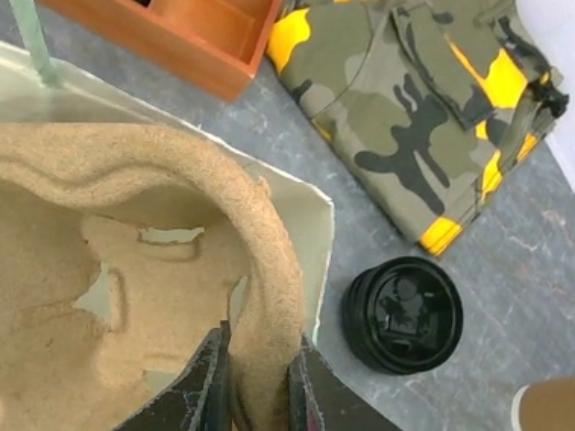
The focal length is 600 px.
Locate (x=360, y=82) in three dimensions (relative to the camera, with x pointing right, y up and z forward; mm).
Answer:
(62, 114, 523)

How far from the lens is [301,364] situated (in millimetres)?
113

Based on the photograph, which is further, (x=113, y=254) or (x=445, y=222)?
(x=445, y=222)

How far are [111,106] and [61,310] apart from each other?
0.211 ft

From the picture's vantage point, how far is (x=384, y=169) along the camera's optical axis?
1.697 feet

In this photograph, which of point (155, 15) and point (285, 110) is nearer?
point (155, 15)

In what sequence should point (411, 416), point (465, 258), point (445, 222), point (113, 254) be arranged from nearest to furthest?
point (113, 254), point (411, 416), point (445, 222), point (465, 258)

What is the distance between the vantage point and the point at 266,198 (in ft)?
0.39

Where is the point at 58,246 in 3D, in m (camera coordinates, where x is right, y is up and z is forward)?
(-0.065, -0.009, 0.166)

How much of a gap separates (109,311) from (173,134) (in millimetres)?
82

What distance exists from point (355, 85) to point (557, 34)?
0.27m

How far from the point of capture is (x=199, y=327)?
0.17m

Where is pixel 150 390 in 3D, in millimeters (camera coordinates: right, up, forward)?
(-41, -53, 175)

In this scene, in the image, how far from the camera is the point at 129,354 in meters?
0.18

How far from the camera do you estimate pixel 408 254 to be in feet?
1.78

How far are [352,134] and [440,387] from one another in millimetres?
235

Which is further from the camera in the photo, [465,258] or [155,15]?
[465,258]

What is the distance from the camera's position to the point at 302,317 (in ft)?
0.39

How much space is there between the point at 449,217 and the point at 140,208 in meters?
0.43

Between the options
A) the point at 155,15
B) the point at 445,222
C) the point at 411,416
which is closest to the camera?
the point at 155,15

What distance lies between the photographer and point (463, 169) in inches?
21.42

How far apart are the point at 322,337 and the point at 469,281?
0.580 feet

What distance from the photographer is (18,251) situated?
15.7 cm
